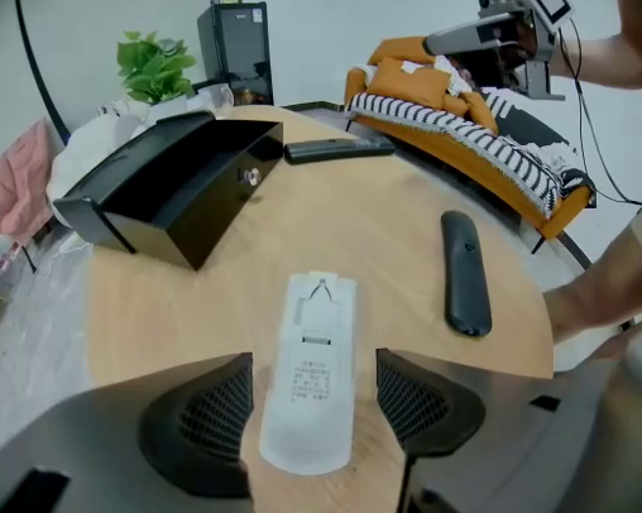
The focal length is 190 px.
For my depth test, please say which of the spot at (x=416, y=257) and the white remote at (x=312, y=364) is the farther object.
spot at (x=416, y=257)
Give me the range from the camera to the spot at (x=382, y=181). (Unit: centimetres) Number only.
26.5
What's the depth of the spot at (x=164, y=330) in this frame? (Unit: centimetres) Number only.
12.4
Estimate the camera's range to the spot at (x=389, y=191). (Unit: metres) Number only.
0.250
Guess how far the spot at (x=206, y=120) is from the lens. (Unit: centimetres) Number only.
24.2
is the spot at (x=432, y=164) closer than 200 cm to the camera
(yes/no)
yes
